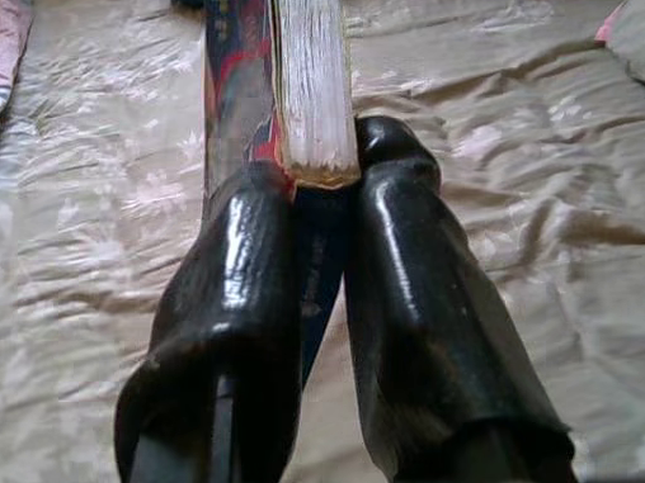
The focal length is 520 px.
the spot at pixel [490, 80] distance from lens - 724 mm
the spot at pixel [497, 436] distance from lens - 68 mm
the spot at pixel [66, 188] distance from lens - 657 mm
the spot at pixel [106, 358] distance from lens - 477 mm
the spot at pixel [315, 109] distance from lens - 83 mm
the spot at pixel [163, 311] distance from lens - 76 mm
